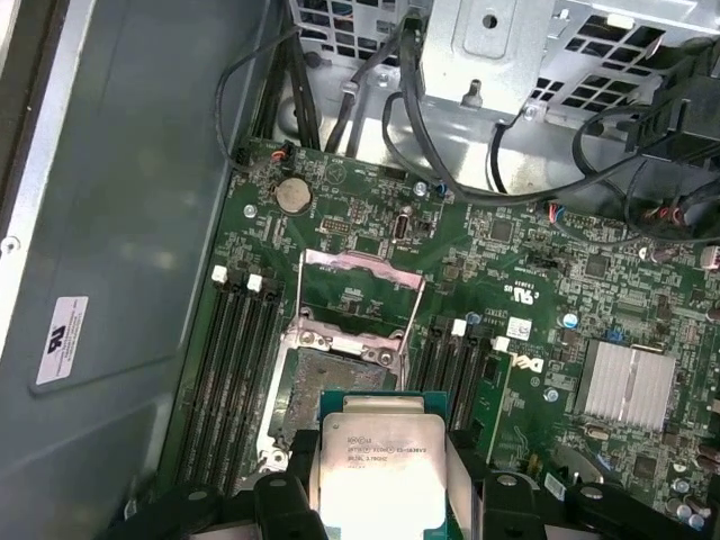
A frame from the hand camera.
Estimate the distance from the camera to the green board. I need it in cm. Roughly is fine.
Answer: 26
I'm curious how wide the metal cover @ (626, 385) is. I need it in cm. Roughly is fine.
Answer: 5
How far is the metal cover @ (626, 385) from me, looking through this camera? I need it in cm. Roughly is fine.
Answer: 24
